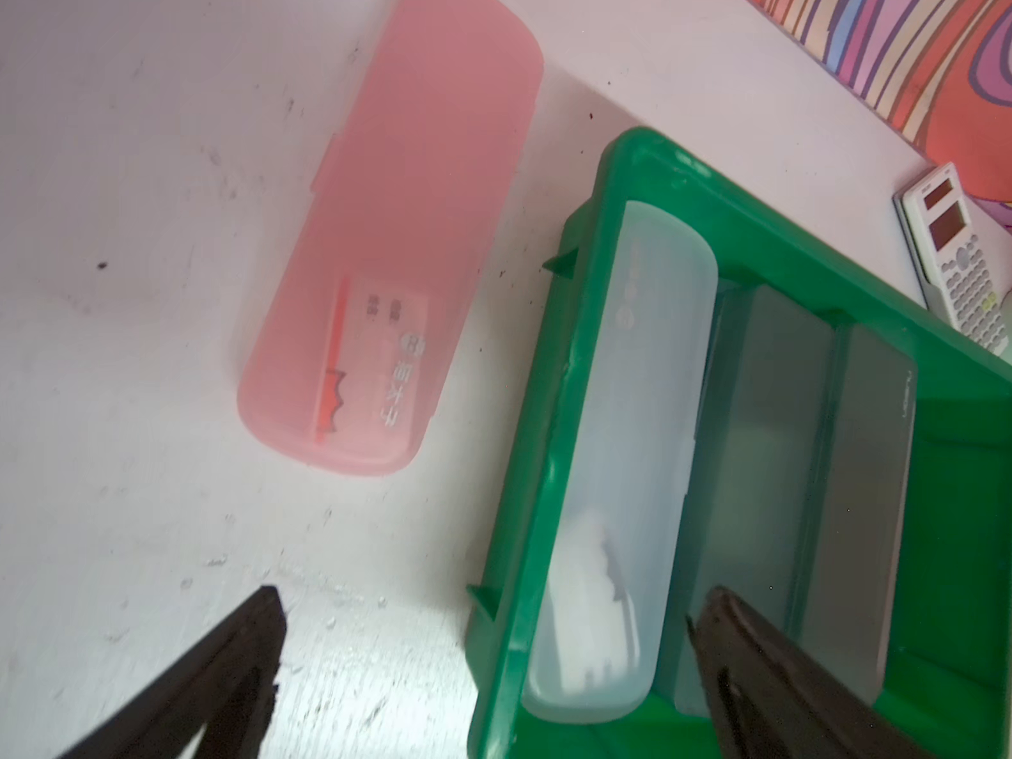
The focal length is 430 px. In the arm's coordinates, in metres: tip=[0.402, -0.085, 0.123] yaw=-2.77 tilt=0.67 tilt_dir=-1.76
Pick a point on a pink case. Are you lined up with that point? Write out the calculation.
Pink case: at (357, 341)
Going straight down, the gripper lands at: (395, 507)
Gap right in the image ≈ -0.021 m
Gap up in the image ≈ 0.067 m
Image right, in the arm's axes = (cos(yaw), sin(yaw)) = (cos(-2.77), sin(-2.77)) = (-0.932, -0.363)
Image up, in the arm's axes = (-sin(yaw), cos(yaw)) = (0.363, -0.932)
Move = gap right * image right + gap up * image up = -0.021 * (-0.932, -0.363) + 0.067 * (0.363, -0.932) = (0.044, -0.055) m
Goal = tip + move = (0.402, -0.085) + (0.044, -0.055) = (0.446, -0.140) m
Distance to move = sqrt(0.044^2 + (-0.055)^2) = 0.070 m
Lined up (within 0.02 m)? 0.070 >= 0.02, so no
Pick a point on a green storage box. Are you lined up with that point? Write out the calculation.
Green storage box: at (945, 699)
Going straight down, the gripper lands at: (395, 507)
Gap right in the image ≈ 0.375 m
Gap up in the image ≈ -0.146 m
Image right, in the arm's axes = (cos(yaw), sin(yaw)) = (cos(-2.77), sin(-2.77)) = (-0.932, -0.363)
Image up, in the arm's axes = (-sin(yaw), cos(yaw)) = (0.363, -0.932)
Move = gap right * image right + gap up * image up = 0.375 * (-0.932, -0.363) + (-0.146) * (0.363, -0.932) = (-0.402, 0.000) m
Goal = tip + move = (0.402, -0.085) + (-0.402, 0.000) = (0.000, -0.085) m
Distance to move = sqrt((-0.402)^2 + 0.000^2) = 0.402 m
Lined up (within 0.02 m)? 0.402 >= 0.02, so no
